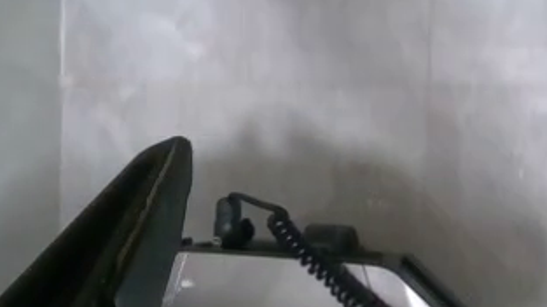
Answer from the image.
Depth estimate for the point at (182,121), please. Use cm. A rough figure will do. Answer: 89
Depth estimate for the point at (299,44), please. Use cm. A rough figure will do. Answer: 81
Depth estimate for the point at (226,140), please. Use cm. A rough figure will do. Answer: 86
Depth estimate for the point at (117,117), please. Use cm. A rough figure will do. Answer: 94
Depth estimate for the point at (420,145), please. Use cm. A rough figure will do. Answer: 73
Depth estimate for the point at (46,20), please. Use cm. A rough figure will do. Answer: 91
